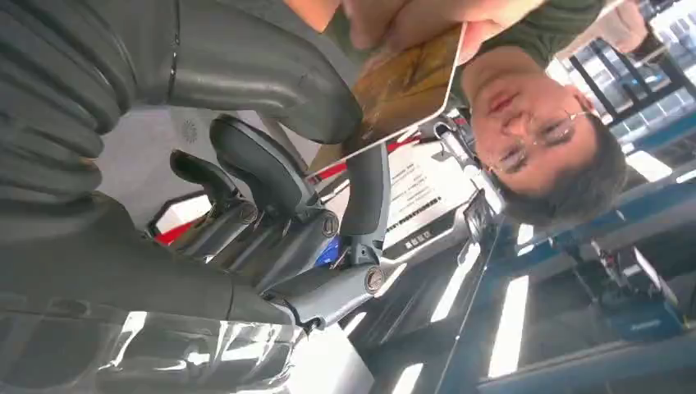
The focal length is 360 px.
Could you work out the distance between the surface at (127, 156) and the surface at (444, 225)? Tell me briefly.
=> Roughly 4.92 m.
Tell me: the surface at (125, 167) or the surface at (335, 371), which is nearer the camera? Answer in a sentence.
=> It's the surface at (125, 167).
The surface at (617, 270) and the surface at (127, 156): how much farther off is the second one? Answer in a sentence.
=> Depth difference is 0.60 m.
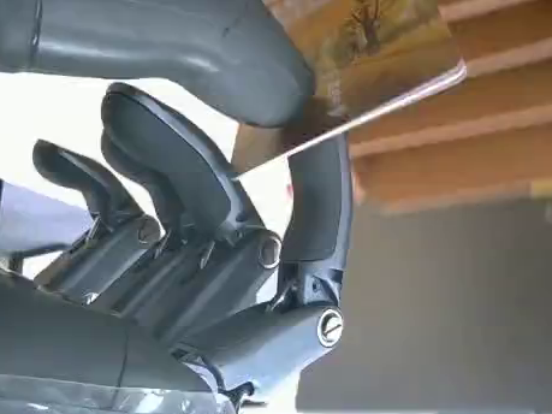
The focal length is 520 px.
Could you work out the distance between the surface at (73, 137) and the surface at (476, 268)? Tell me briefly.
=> Roughly 0.36 m.
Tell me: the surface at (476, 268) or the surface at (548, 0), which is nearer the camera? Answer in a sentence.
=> It's the surface at (548, 0).
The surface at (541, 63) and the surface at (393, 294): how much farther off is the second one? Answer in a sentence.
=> Depth difference is 0.12 m.
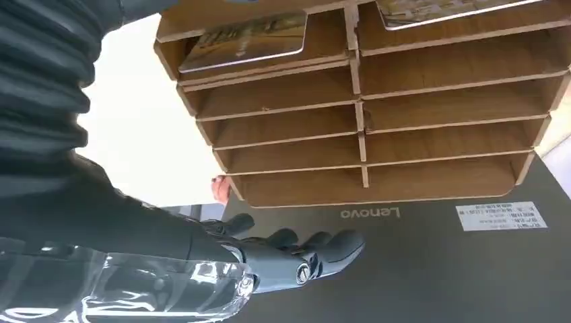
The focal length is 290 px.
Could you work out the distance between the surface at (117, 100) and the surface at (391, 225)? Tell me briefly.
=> Roughly 0.34 m.
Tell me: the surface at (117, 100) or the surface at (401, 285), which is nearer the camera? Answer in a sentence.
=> It's the surface at (401, 285).
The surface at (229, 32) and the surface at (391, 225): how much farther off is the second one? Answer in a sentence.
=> Depth difference is 0.15 m.
